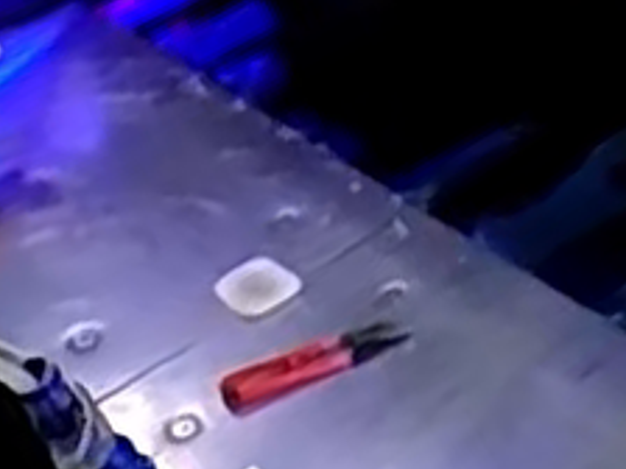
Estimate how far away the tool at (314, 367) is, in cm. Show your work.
Edges: (224, 403), (407, 330)
Real span across the view: about 10.6 cm
Apparent span = sqrt((407 - 224)^2 + (403 - 330)^2) = 197 px
Focal length: about 1570 px
Distance = focal length * real span / apparent span = 1570 * 10.6 / 197 = 84.5 cm
